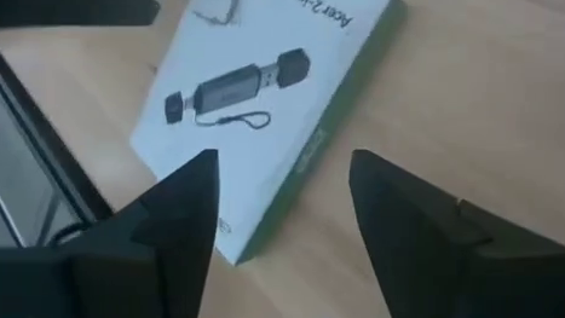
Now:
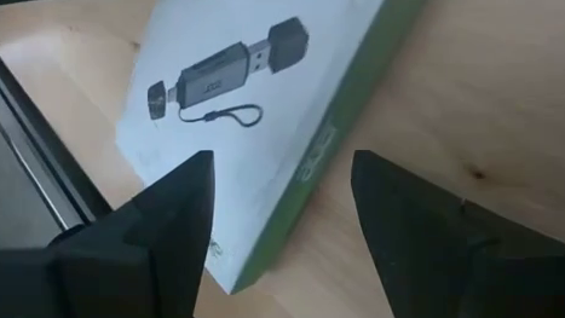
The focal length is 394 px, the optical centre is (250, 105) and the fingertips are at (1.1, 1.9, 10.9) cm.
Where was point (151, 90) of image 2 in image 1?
[169, 99]
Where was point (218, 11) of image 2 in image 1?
[233, 38]
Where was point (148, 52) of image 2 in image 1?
[167, 67]
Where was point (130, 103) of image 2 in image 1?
[147, 110]
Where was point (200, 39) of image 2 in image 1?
[218, 57]
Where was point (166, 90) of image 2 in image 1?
[183, 99]
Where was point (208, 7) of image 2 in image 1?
[224, 34]
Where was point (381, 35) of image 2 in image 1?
[362, 66]
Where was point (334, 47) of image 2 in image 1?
[328, 72]
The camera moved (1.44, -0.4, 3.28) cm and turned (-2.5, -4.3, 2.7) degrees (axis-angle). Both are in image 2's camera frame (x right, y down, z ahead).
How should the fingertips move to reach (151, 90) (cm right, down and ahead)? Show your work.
Same point in image 1: (169, 99)
Lens distortion: small
Corrected for the turn = (169, 99) rotated by (2.5, 4.3, -2.7) degrees = (199, 85)
Shift in x = 199 - 151 = 48 px
Pixels from centre = 199 - 250 = -51 px
Depth = (focal length × move right - pixels from centre × move ahead) / shift = (394 × 1.44 - (-51) × 3.28) / 48 = (567.36 - (-167.28)) / 48 = 734.64 / 48 = 15.3 cm
Right of the camera = (x - centre x) × depth / focal length = (151 - 250) × 15.3 / 394 = -3.8 cm
Down from the camera = (y - centre y) × depth / focal length = (90 - 105) × 15.3 / 394 = -0.6 cm
Offset = (right, down, depth) - fingertips = (-3.8, -0.6, 15.3) - (1.1, 1.9, 10.9) = (-4.9, -2.5, 4.4) cm
Between the fingers? no
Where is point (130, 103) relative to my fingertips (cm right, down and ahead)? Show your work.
Same point in image 1: (147, 110)
Lens distortion: small
Corrected for the turn = (147, 110) rotated by (2.5, 4.3, -2.7) degrees = (178, 97)
Shift in x = 178 - 130 = 48 px
Pixels from centre = 178 - 250 = -72 px
Depth = (focal length × move right - pixels from centre × move ahead) / shift = (394 × 1.44 - (-72) × 3.28) / 48 = (567.36 - (-236.16)) / 48 = 803.52 / 48 = 16.7 cm
Right of the camera = (x - centre x) × depth / focal length = (130 - 250) × 16.7 / 394 = -5.1 cm
Down from the camera = (y - centre y) × depth / focal length = (103 - 105) × 16.7 / 394 = -0.1 cm
Offset = (right, down, depth) - fingertips = (-5.1, -0.1, 16.7) - (1.1, 1.9, 10.9) = (-6.2, -2.0, 5.8) cm
Between the fingers? no
